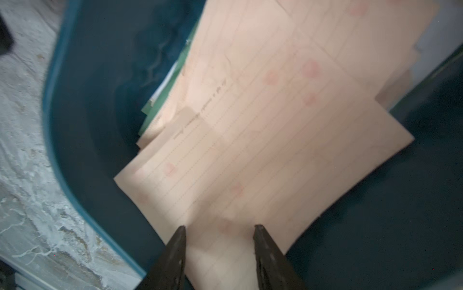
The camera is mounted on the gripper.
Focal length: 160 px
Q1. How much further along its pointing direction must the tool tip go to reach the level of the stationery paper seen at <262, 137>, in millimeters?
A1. Something like 32 millimeters.

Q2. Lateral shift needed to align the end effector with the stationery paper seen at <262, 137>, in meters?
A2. Roughly 0.025 meters right.

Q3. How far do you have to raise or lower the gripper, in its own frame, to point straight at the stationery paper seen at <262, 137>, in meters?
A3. You'd move 0.044 meters up.

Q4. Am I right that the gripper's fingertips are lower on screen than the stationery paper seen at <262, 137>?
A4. Yes.

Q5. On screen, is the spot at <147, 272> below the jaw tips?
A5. Yes.

